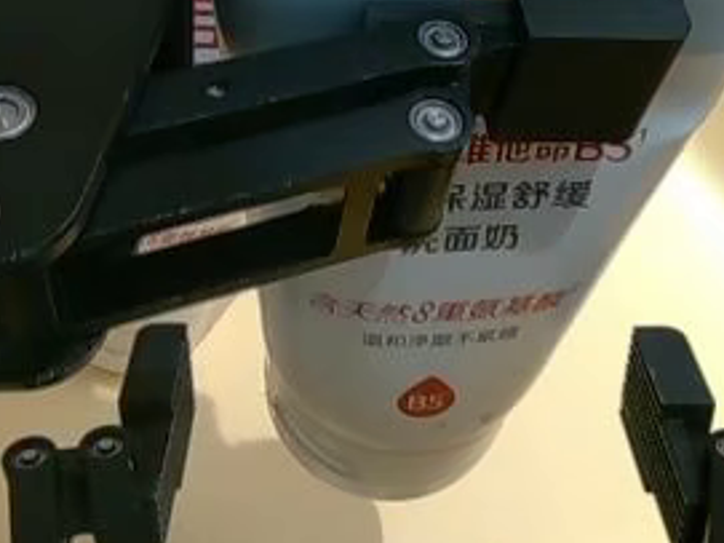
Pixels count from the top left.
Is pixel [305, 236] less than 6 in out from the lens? Yes.
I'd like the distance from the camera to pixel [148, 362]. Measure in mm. 159
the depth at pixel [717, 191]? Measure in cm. 42.2
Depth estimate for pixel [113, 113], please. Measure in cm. 8.8
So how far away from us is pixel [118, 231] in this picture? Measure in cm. 8.9
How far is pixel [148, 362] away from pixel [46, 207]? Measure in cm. 7.9
